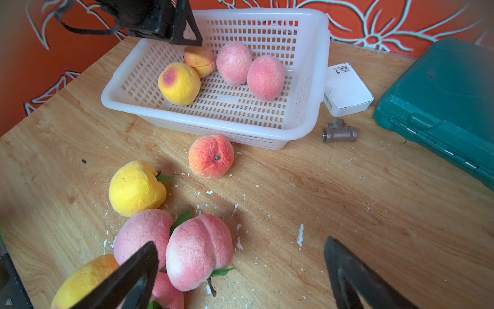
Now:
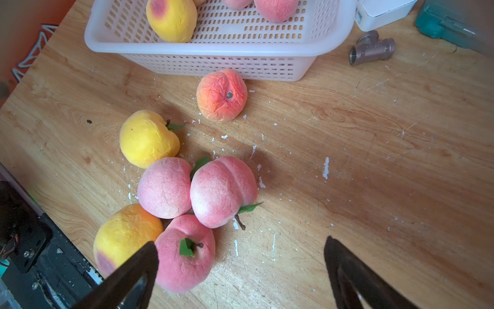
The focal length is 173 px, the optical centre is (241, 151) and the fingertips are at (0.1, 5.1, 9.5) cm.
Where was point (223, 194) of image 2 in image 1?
[197, 256]
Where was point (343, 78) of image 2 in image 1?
[317, 152]
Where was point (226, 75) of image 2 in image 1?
[217, 140]
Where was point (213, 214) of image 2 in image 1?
[185, 276]
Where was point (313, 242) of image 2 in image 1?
out of view
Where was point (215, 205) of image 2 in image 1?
[188, 267]
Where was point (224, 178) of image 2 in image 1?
[201, 238]
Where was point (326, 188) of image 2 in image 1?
[300, 255]
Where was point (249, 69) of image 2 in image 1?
[237, 137]
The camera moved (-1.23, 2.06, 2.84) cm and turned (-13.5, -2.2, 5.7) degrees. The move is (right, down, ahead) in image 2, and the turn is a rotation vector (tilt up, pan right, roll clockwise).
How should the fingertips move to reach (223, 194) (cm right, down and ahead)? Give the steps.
Same point in image 1: (197, 256)
Lens distortion: small, but non-square pixels can throw off triangulation
Depth ≈ 18.0 cm
Right of the camera ≈ -1.9 cm
Down from the camera ≈ 4.3 cm
From the fingertips = (right, down, depth) - fingertips = (-1.9, 4.3, 18.0) - (0.1, 5.1, 9.5) = (-2.0, -0.8, 8.5) cm
Would closing now pinch that exact spot? no
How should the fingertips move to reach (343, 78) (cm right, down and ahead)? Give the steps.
Same point in image 1: (317, 152)
Lens distortion: small, but non-square pixels can throw off triangulation
Depth ≈ 25.7 cm
Right of the camera ≈ 15.2 cm
Down from the camera ≈ -10.0 cm
From the fingertips = (right, down, depth) - fingertips = (15.2, -10.0, 25.7) - (0.1, 5.1, 9.5) = (15.1, -15.1, 16.2) cm
Would closing now pinch that exact spot? no
